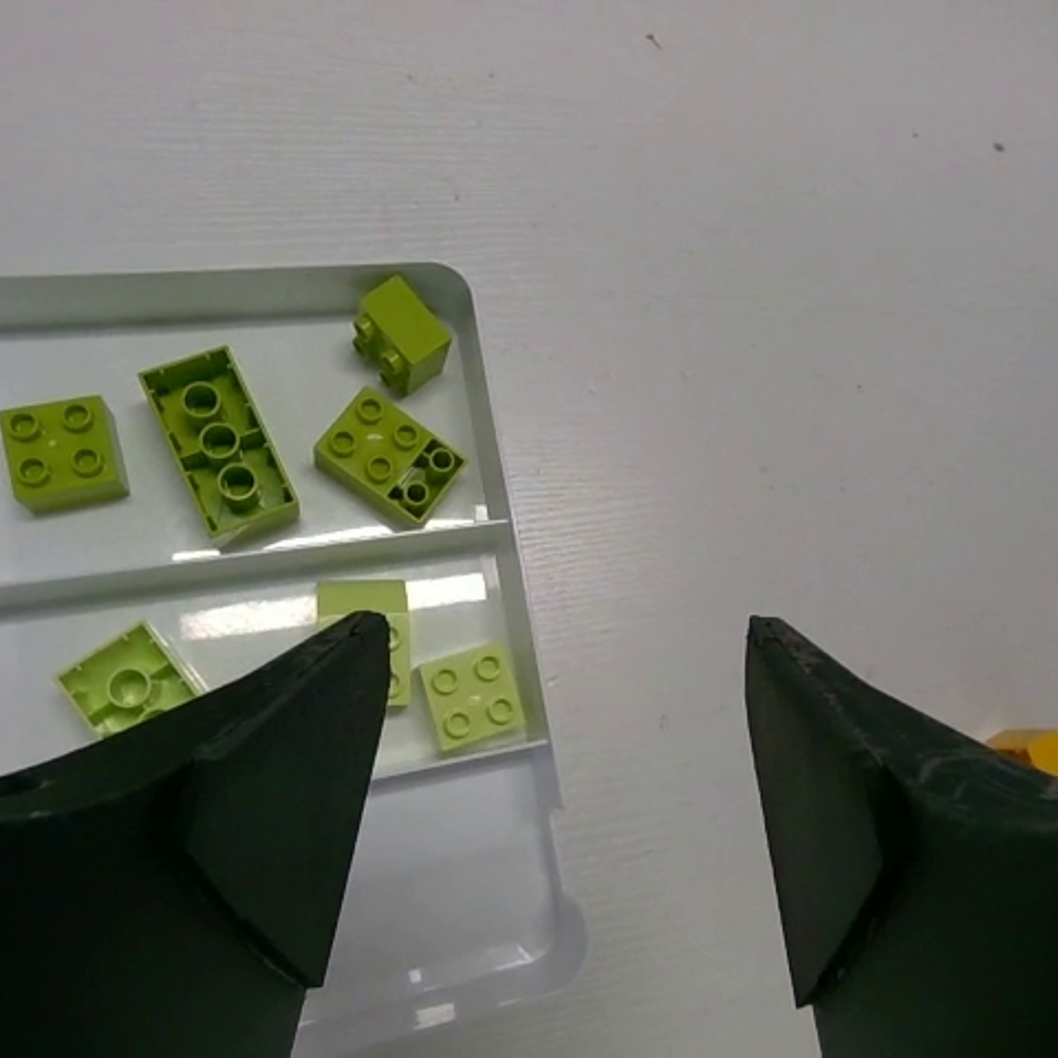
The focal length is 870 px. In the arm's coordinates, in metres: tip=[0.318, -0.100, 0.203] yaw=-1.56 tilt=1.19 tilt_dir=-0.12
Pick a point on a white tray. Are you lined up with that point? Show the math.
White tray: at (461, 926)
Spot straight below the gripper: (430, 715)
Offset right in the image ≈ 0.017 m
Offset up in the image ≈ -0.073 m
Image right, in the arm's axes = (cos(yaw), sin(yaw)) = (cos(-1.56), sin(-1.56)) = (0.011, -1.000)
Image up, in the arm's axes = (-sin(yaw), cos(yaw)) = (1.000, 0.011)
Move = offset right × image right + offset up × image up = 0.017 × (0.011, -1.000) + (-0.073) × (1.000, 0.011) = (-0.073, -0.018) m
Target = tip + move = (0.318, -0.100) + (-0.073, -0.018) = (0.245, -0.118) m
Distance to move = √((-0.073)² + (-0.018)²) = 0.075 m
Lined up (within 0.02 m)? 0.075 ≥ 0.02, so no
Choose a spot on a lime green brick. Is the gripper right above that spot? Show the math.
Lime green brick: at (60, 446)
Spot straight below the gripper: (430, 715)
Offset right in the image ≈ -0.129 m
Offset up in the image ≈ 0.085 m
Image right, in the arm's axes = (cos(yaw), sin(yaw)) = (cos(-1.56), sin(-1.56)) = (0.011, -1.000)
Image up, in the arm's axes = (-sin(yaw), cos(yaw)) = (1.000, 0.011)
Move = offset right × image right + offset up × image up = -0.129 × (0.011, -1.000) + 0.085 × (1.000, 0.011) = (0.084, 0.130) m
Target = tip + move = (0.318, -0.100) + (0.084, 0.130) = (0.402, 0.030) m
Distance to move = √(0.084² + 0.130²) = 0.155 m
Lined up (within 0.02 m)? 0.155 ≥ 0.02, so no
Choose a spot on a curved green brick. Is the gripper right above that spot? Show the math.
Curved green brick: at (402, 336)
Spot straight below the gripper: (430, 715)
Offset right in the image ≈ -0.021 m
Offset up in the image ≈ 0.135 m
Image right, in the arm's axes = (cos(yaw), sin(yaw)) = (cos(-1.56), sin(-1.56)) = (0.011, -1.000)
Image up, in the arm's axes = (-sin(yaw), cos(yaw)) = (1.000, 0.011)
Move = offset right × image right + offset up × image up = -0.021 × (0.011, -1.000) + 0.135 × (1.000, 0.011) = (0.135, 0.022) m
Target = tip + move = (0.318, -0.100) + (0.135, 0.022) = (0.453, -0.078) m
Distance to move = √(0.135² + 0.022²) = 0.137 m
Lined up (within 0.02 m)? 0.137 ≥ 0.02, so no
